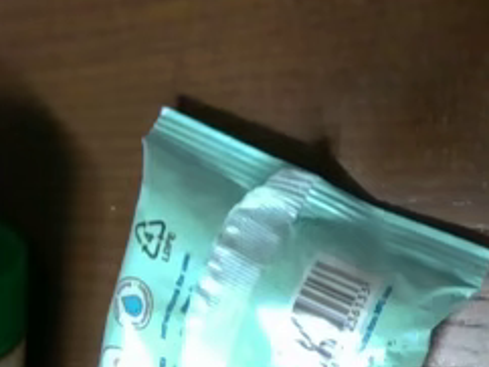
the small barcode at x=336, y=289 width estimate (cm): 1.4
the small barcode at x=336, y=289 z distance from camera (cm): 13.9
